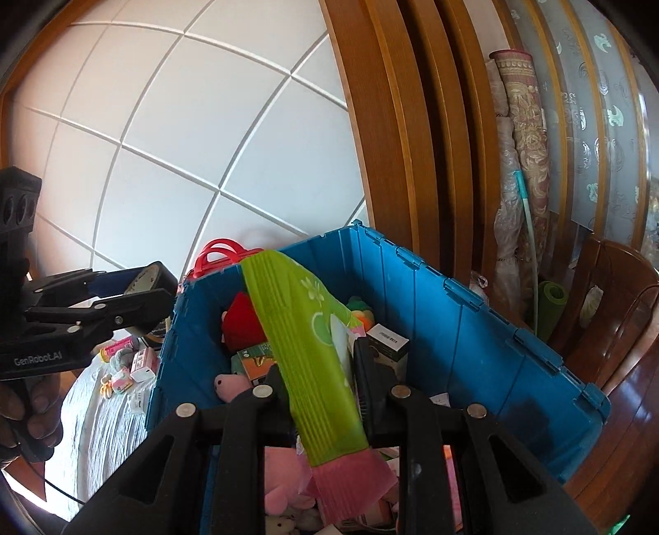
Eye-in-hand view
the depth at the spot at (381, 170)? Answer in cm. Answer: 65.8 cm.
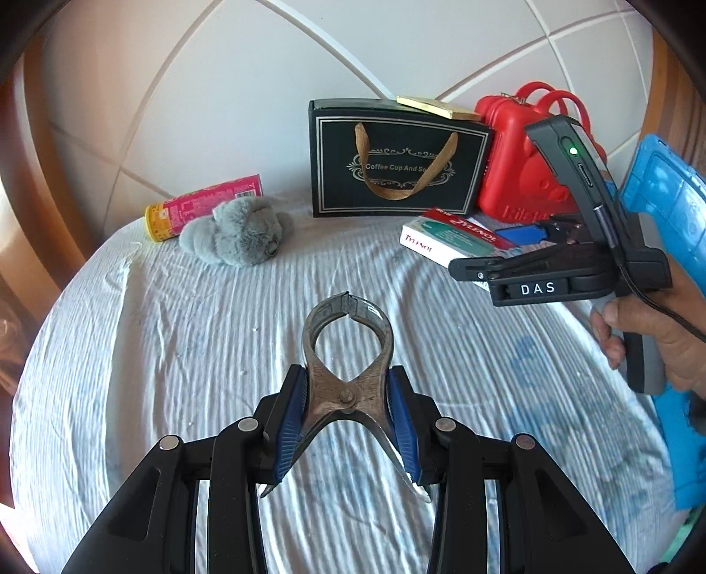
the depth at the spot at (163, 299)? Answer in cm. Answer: 31.2 cm.
